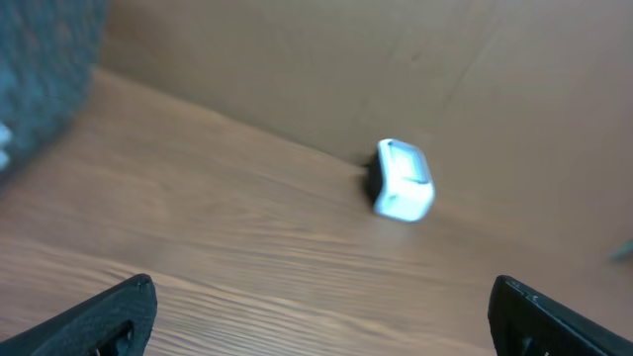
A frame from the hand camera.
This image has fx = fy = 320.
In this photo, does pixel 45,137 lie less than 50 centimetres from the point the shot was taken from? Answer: Yes.
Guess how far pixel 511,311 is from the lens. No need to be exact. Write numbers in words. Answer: Eight centimetres.
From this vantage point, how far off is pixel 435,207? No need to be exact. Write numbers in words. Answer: Sixty-four centimetres.
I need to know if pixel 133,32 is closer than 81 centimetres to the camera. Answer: Yes.
